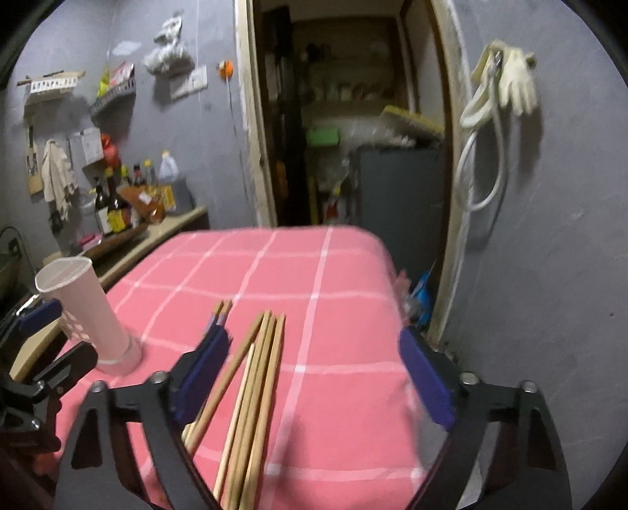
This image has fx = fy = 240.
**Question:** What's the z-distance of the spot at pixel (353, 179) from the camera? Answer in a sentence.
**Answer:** Relative to the camera, the spot at pixel (353, 179) sits at a depth of 130.6 cm.

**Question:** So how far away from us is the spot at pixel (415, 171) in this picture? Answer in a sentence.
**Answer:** The distance between the lens and the spot at pixel (415, 171) is 103.2 cm.

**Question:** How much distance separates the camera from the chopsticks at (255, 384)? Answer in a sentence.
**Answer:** The image puts the chopsticks at (255, 384) at a depth of 19.3 cm.

